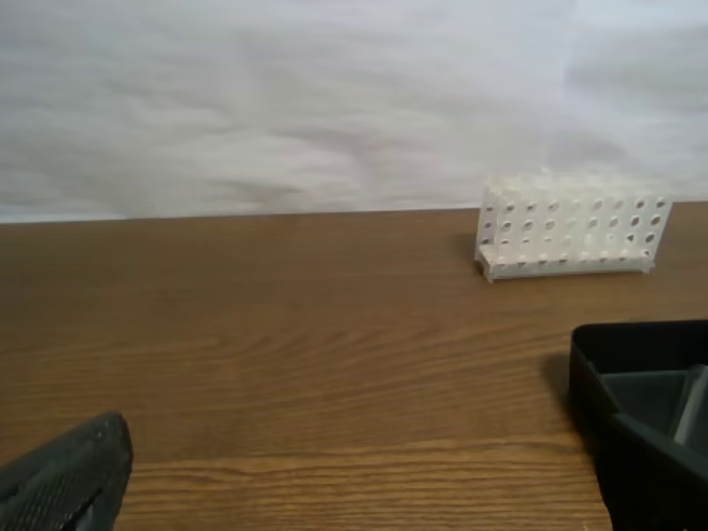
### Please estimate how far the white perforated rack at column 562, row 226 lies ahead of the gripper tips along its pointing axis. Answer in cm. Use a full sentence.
Counting only the direction the gripper points, the white perforated rack at column 562, row 226 is ahead of the jaw tips by 37 cm.

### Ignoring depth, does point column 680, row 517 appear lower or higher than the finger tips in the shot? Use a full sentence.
In the shot, point column 680, row 517 appears lower than the finger tips.

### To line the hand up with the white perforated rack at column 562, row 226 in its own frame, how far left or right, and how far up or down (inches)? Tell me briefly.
You'd move 7 in to the right and 4 in down.

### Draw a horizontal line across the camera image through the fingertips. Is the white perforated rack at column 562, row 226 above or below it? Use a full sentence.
The white perforated rack at column 562, row 226 appears above the fingertips in the camera image.

